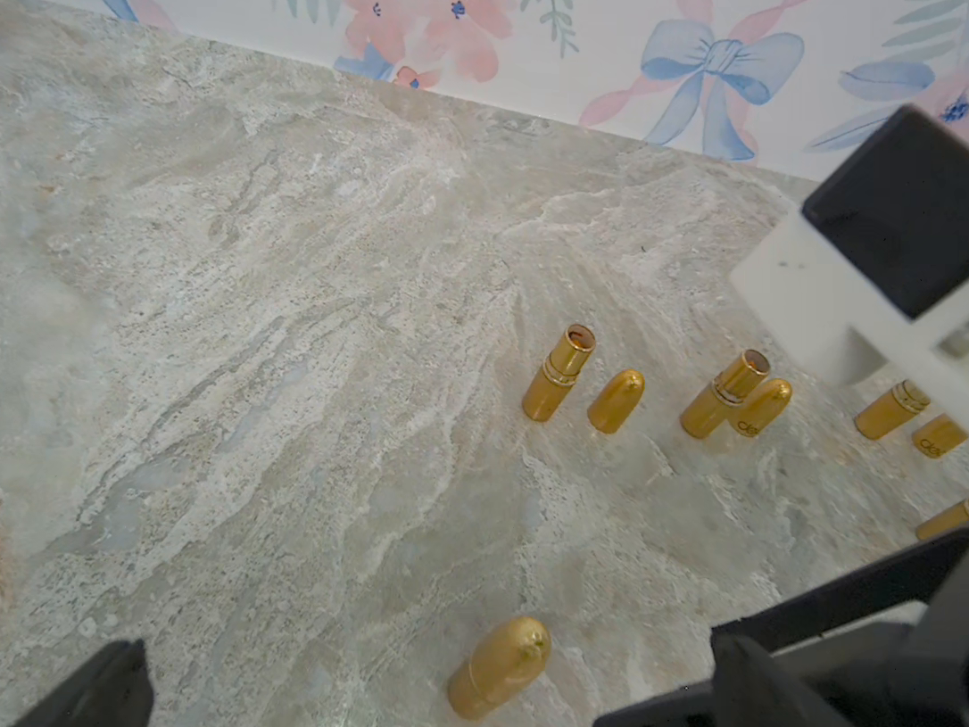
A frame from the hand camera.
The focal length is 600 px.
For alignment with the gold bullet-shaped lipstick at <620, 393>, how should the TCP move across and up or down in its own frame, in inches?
Right by 4 inches, then down by 4 inches.
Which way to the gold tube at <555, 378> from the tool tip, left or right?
Right.
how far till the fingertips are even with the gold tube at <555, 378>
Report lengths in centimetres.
20 centimetres.
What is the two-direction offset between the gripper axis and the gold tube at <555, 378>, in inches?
Right by 2 inches, then down by 3 inches.
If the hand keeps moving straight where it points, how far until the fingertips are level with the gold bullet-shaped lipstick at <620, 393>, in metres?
0.21 metres.
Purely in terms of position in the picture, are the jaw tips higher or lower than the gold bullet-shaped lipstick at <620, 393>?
Lower.
